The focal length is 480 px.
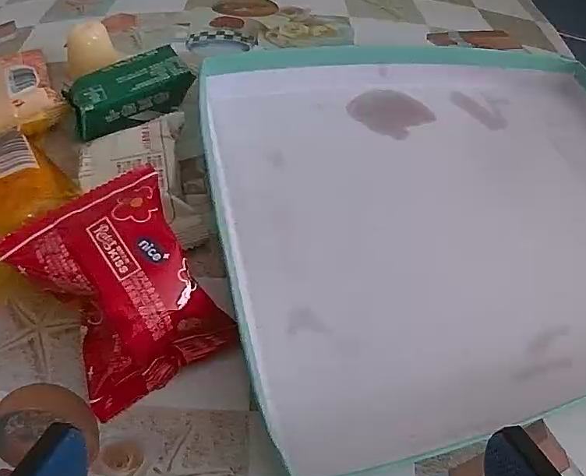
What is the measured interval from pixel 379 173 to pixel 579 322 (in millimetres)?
135

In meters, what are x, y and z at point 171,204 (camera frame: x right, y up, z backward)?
(-0.057, 0.016, -0.222)

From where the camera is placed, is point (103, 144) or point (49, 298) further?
point (103, 144)

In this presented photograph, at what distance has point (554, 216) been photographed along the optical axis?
0.830 feet

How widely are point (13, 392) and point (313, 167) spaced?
0.186 m

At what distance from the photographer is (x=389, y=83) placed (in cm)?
30.4

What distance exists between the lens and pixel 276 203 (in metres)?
0.240

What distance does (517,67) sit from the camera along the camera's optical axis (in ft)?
1.032

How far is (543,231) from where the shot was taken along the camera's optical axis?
0.246m

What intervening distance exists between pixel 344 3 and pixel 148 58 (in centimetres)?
19.2

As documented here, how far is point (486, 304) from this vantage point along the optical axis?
0.216 m

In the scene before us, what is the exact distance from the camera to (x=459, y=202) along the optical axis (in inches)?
9.90

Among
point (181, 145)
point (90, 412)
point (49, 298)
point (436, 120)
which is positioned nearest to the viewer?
point (90, 412)

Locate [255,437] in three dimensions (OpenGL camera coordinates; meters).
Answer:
(-0.014, -0.078, -0.176)

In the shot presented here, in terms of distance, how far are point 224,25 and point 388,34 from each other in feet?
0.416

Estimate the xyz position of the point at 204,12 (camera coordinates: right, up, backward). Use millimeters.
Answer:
(-70, 185, -355)

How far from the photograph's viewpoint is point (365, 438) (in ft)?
0.580

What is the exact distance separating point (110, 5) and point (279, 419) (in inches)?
14.48

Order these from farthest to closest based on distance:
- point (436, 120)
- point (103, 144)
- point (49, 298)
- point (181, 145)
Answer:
point (436, 120)
point (181, 145)
point (103, 144)
point (49, 298)

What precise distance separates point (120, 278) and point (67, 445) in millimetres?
84

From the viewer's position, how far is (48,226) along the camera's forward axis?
6.93 inches

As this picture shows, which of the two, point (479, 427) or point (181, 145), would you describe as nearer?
point (479, 427)

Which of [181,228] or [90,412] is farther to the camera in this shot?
[181,228]
